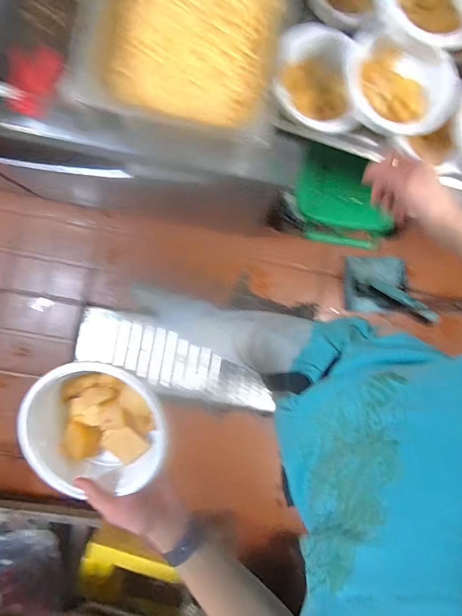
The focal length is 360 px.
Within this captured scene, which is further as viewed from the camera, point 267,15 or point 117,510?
point 267,15

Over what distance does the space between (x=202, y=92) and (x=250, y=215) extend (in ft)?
3.43

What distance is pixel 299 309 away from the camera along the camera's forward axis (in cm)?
141.7

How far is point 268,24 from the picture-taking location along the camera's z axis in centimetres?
54.5

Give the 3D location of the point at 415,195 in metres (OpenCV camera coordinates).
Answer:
(0.221, -0.135, 0.422)

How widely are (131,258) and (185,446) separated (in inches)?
32.99

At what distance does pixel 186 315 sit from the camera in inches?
57.60

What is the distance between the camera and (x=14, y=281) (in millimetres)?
1463

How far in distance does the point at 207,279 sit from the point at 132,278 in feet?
1.11

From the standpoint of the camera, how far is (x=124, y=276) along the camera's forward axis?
5.148ft

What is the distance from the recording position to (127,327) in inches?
58.67

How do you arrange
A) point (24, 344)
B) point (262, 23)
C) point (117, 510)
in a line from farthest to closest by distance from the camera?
point (24, 344) → point (262, 23) → point (117, 510)

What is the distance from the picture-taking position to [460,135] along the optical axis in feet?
1.94

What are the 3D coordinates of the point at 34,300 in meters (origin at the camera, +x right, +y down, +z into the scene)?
(-0.767, -0.030, 1.442)

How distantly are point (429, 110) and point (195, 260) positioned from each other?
1.21 m

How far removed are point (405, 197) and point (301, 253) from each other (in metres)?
1.11

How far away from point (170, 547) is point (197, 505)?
122.8 centimetres

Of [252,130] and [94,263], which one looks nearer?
[252,130]

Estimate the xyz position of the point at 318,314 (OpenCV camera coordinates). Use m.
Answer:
(0.374, 0.028, 1.534)

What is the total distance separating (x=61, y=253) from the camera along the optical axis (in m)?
1.50

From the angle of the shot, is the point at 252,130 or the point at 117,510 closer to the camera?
the point at 117,510

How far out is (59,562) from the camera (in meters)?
1.29

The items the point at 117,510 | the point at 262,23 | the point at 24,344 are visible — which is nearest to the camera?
the point at 117,510
